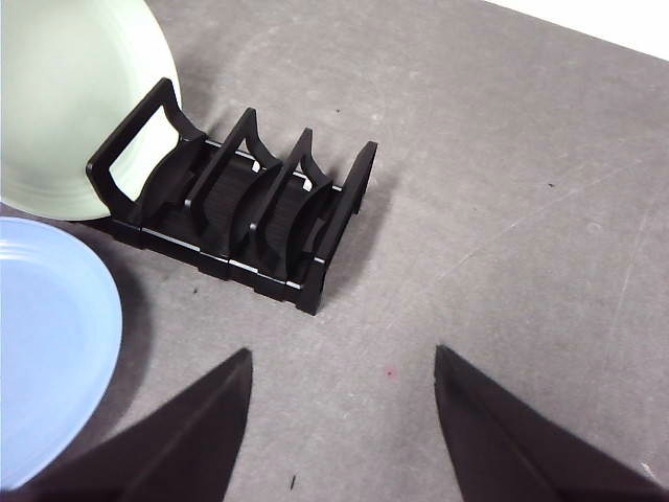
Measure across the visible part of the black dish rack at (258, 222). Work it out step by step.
Real size ≈ 17.2 cm
Edge pixels: (108, 138), (343, 228)
Size in pixels = √((343 − 108)² + (228 − 138)²) = 252 px
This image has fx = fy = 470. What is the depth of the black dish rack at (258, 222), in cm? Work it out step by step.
Distance = focal length × real size / size in pixels = 470 × 17.2 / 252 = 32.1 cm
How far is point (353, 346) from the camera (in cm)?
35.5
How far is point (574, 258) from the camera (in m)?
0.425
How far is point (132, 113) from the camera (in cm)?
33.9
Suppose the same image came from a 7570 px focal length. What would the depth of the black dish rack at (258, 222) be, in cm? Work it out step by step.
Distance = focal length × real size / size in pixels = 7570 × 17.2 / 252 = 516.7 cm
